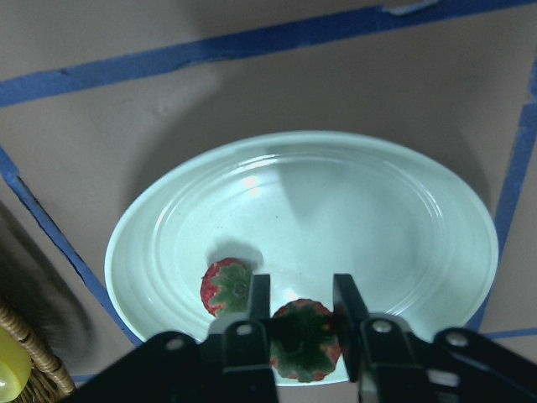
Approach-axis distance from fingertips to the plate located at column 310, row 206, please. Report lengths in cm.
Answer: That'd be 3.8 cm.
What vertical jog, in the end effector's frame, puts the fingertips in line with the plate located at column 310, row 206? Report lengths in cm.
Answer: You'd move 2.9 cm up.
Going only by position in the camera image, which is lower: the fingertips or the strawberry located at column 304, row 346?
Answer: The strawberry located at column 304, row 346 is lower in the camera image.
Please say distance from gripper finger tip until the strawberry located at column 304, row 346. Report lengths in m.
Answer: roughly 0.021 m
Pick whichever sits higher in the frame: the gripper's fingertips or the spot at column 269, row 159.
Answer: In the frame, the spot at column 269, row 159 appears higher than the gripper's fingertips.
